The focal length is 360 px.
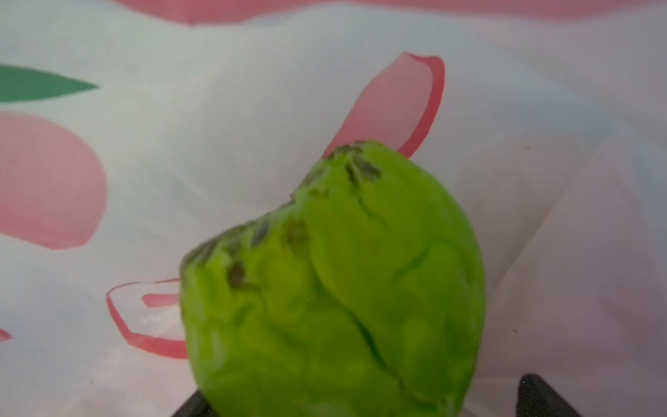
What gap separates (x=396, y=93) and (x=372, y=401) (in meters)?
0.119

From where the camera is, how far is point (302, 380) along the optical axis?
0.232 feet

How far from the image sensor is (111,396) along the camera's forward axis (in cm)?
16.2

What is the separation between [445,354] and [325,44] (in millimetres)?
149

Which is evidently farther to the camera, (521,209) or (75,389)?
(75,389)

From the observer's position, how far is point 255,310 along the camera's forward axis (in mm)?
74

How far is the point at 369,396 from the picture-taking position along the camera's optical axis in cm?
7.0

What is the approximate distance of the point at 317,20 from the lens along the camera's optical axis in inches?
7.19

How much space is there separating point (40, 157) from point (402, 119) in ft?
0.701

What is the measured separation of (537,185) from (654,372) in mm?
61

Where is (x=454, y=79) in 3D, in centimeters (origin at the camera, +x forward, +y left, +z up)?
(14.7, -5.2, 5.1)

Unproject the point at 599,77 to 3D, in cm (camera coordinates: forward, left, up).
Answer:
(12.7, -10.2, 4.7)

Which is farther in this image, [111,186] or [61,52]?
[61,52]

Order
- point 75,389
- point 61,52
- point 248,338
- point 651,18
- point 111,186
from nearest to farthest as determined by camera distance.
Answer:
point 248,338, point 651,18, point 75,389, point 111,186, point 61,52

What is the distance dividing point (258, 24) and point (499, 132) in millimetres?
139

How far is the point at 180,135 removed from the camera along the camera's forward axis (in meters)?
0.191

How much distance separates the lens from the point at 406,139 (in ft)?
0.480

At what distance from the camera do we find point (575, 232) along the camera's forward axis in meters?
0.117

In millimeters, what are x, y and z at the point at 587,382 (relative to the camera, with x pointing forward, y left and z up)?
(106, -76, -48)

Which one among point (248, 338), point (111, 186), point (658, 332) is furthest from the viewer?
point (111, 186)

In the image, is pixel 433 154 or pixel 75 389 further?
pixel 75 389

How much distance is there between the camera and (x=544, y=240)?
119mm

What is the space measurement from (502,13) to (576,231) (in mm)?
94
